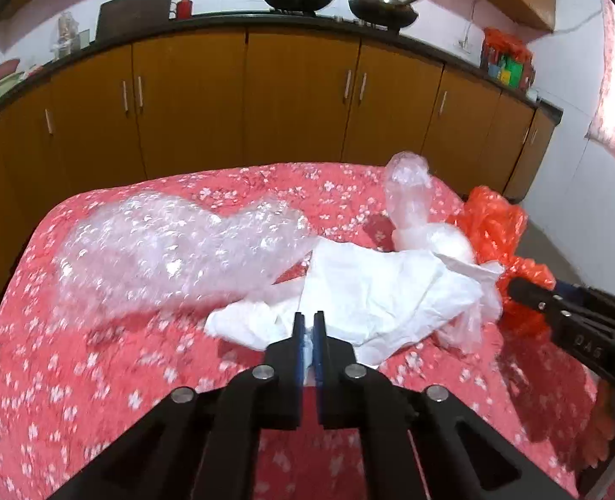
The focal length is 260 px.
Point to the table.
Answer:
(76, 403)

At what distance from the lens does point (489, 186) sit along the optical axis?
127.4 centimetres

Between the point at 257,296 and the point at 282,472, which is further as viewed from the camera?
the point at 257,296

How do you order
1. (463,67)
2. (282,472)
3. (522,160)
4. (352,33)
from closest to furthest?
(282,472) < (352,33) < (463,67) < (522,160)

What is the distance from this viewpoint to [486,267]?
0.477ft

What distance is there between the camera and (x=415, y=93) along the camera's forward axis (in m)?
0.839

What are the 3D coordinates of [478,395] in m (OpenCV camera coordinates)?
(0.109, 0.093, 0.121)

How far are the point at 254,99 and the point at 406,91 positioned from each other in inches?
22.68

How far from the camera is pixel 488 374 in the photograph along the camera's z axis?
0.132 metres

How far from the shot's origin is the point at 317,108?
830 mm

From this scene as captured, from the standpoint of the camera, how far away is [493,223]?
6.92 inches

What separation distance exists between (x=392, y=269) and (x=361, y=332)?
4.2 centimetres

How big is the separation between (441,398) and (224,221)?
0.139 m

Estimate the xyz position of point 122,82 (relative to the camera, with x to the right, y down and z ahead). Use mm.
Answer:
(-608, -551, 566)

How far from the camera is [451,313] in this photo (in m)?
0.131

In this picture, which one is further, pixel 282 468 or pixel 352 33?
pixel 352 33

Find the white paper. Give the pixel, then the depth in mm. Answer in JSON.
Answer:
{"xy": [379, 293], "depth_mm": 137}

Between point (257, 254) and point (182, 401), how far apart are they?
9.6 centimetres

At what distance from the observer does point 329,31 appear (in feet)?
2.081
